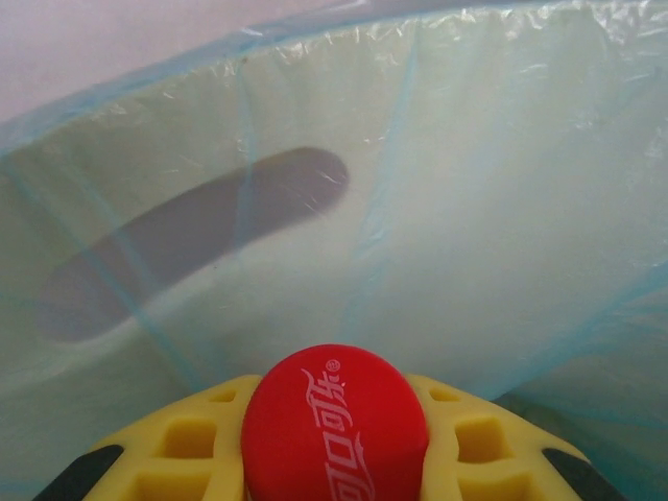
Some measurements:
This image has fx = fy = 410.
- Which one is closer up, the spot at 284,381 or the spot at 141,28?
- The spot at 284,381
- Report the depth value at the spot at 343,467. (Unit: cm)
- Roughly 6.0 cm
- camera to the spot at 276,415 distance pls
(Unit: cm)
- Roughly 6.4 cm
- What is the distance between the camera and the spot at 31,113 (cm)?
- Roughly 17.5 cm
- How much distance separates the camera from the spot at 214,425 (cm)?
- Roughly 6.9 cm
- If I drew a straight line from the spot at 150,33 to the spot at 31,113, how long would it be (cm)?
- Roughly 6.2 cm
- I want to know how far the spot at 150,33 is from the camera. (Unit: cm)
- Roughly 18.1 cm
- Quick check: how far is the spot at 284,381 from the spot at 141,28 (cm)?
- Roughly 17.8 cm
